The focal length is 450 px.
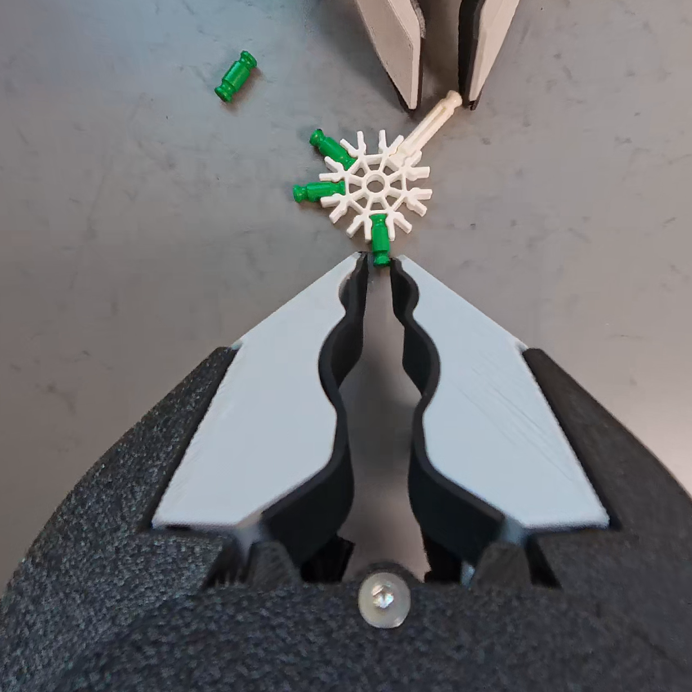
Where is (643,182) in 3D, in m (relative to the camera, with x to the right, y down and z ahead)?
(0.106, -0.058, 0.147)

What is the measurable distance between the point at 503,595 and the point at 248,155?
0.492ft

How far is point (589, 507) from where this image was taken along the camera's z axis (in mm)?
65

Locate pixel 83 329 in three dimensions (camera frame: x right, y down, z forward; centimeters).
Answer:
(-8.6, -0.7, 15.9)

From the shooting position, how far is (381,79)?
15.4cm

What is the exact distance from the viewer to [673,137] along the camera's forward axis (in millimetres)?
147

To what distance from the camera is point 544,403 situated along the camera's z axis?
81 millimetres

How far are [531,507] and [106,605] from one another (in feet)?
0.185

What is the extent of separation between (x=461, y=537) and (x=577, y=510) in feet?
0.059

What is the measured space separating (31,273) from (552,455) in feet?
0.555

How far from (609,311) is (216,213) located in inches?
5.48

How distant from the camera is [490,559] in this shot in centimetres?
6.0

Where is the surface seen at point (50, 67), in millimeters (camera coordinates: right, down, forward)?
(-103, -98, 161)

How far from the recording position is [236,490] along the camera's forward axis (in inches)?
2.81

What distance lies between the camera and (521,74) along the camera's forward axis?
0.151 metres

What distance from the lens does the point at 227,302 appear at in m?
0.156

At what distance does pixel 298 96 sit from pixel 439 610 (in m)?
0.159

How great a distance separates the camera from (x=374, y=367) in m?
0.153
